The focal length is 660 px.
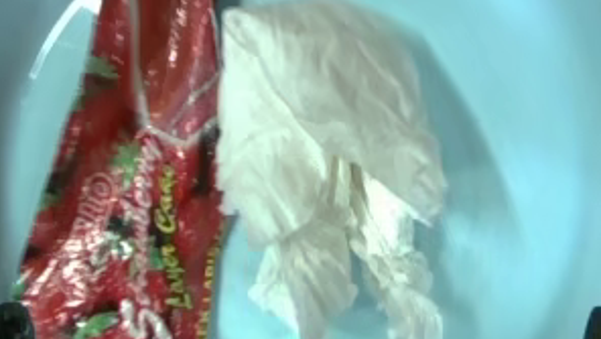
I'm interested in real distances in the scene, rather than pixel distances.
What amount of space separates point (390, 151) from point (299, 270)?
37mm

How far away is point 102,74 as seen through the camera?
16.4cm

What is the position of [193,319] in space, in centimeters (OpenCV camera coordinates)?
(-2.8, 3.9, 17.7)

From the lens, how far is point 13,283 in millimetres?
185

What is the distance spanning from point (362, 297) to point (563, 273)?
50 millimetres

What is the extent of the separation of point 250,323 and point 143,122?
60mm

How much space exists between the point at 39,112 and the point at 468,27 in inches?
4.60

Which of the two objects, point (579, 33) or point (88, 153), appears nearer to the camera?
point (579, 33)

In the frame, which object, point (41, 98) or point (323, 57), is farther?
point (41, 98)

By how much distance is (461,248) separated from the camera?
169 mm

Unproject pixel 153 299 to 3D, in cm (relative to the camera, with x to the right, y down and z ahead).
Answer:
(-3.7, 3.3, 17.3)

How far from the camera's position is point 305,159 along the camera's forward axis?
5.96 inches

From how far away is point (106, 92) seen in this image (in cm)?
16.5

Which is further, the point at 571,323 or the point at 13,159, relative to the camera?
the point at 13,159

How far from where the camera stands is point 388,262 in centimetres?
16.5

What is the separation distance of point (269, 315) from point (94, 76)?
0.252ft

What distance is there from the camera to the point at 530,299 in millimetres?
165

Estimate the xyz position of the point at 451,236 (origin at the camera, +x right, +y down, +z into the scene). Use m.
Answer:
(0.038, 0.017, 0.170)

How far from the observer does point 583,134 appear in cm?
15.3

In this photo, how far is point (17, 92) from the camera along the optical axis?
0.18 m
